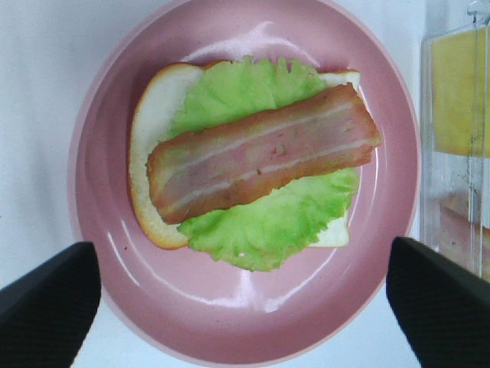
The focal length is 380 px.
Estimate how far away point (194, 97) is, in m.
0.184
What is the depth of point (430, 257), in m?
0.103
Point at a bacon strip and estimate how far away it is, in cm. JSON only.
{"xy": [227, 165], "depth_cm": 19.0}
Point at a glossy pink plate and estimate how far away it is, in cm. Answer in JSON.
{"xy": [210, 312], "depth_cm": 22.5}
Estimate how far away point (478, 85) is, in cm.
23.4
